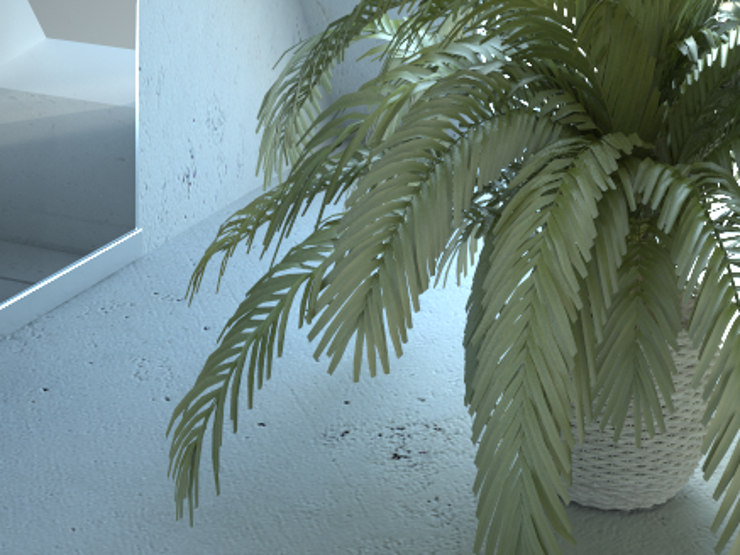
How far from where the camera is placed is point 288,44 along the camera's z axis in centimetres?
337

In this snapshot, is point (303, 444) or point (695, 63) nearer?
point (695, 63)

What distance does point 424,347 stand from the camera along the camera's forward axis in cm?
253

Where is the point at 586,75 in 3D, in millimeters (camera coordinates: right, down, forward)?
(270, -252, 1850)

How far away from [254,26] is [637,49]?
1522 millimetres

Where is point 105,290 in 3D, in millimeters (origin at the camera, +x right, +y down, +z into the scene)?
(-471, 21, 2713)

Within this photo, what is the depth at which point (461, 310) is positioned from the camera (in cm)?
270

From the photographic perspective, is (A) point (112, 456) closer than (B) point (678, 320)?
No

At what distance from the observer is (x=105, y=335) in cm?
252

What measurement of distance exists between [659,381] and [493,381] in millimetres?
227

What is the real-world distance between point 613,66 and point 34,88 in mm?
1045

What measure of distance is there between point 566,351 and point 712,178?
292 millimetres

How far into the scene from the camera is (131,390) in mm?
2327

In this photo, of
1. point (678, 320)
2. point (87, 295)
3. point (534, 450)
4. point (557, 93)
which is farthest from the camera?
point (87, 295)

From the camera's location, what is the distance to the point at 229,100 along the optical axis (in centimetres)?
313

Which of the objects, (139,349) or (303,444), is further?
(139,349)

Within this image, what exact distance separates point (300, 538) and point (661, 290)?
0.56 metres

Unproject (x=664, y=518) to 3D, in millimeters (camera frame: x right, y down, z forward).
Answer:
(395, 322, 2019)

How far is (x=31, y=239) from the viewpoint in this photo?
2.52m

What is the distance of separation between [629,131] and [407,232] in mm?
396

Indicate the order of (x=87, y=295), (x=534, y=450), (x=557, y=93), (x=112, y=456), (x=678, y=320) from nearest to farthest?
1. (x=534, y=450)
2. (x=678, y=320)
3. (x=557, y=93)
4. (x=112, y=456)
5. (x=87, y=295)

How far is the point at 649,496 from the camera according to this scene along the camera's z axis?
1998mm

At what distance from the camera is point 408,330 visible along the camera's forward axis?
260cm
